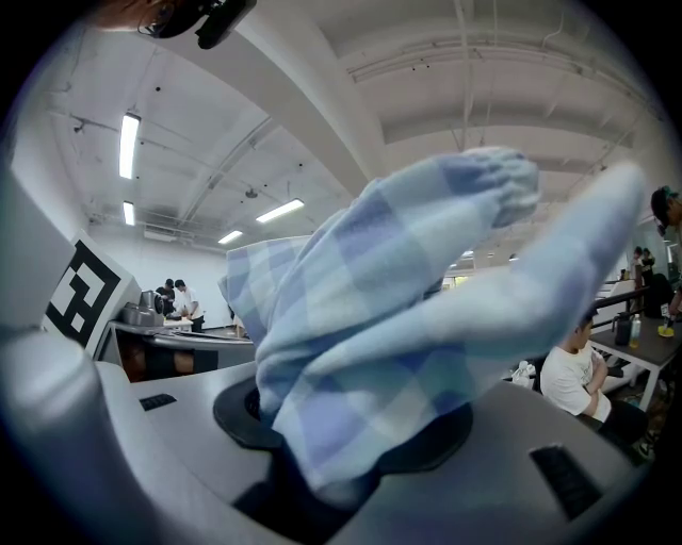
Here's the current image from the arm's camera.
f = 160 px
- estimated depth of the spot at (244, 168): 239 cm
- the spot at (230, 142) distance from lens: 159 cm
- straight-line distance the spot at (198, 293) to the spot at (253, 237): 282 cm
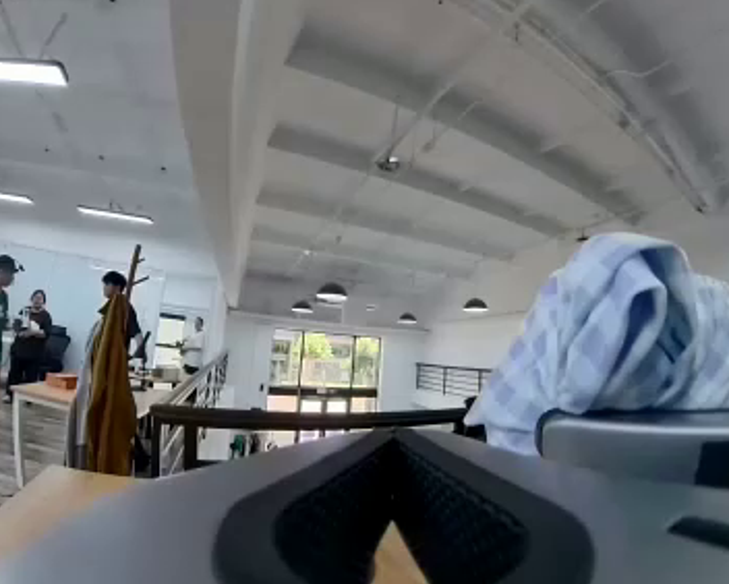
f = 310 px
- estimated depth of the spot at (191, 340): 522 cm
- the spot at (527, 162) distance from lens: 306 cm
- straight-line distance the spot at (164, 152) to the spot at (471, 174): 428 cm
